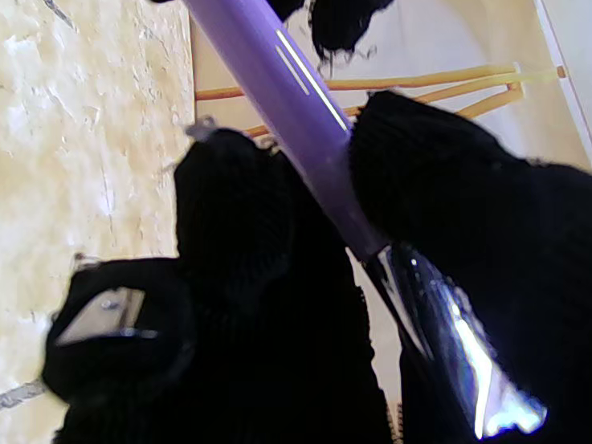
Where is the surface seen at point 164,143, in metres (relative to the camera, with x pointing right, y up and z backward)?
(-0.122, 0.075, -0.438)

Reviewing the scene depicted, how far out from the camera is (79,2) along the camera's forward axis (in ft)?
1.084

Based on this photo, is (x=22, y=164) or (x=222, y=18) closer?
(x=222, y=18)

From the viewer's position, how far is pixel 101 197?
13.05 inches

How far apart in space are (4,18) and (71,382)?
0.845ft

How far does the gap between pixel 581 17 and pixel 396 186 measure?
48.6cm

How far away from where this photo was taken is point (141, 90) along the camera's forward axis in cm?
40.6

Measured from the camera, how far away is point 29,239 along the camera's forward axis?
0.262m

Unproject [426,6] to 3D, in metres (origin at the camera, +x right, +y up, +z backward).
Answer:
(0.145, 0.241, -0.464)

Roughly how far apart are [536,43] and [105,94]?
15.99 inches

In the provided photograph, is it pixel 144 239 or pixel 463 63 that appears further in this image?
pixel 463 63

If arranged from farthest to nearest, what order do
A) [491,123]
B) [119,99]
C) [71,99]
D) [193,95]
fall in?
1. [193,95]
2. [491,123]
3. [119,99]
4. [71,99]

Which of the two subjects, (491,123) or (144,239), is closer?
(144,239)

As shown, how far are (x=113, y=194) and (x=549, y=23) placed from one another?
1.459 ft

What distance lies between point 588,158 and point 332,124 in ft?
1.311

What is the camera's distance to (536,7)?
425mm

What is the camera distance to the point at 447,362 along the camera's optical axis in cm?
9.4

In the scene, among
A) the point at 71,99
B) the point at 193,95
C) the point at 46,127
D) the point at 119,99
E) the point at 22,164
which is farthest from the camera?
the point at 193,95

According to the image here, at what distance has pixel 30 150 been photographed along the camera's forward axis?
10.63 inches

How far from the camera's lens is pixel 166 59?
46.2cm

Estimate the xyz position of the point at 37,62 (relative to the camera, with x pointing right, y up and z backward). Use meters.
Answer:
(-0.151, 0.096, -0.283)

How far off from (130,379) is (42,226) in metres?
0.227

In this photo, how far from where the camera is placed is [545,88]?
0.406 meters
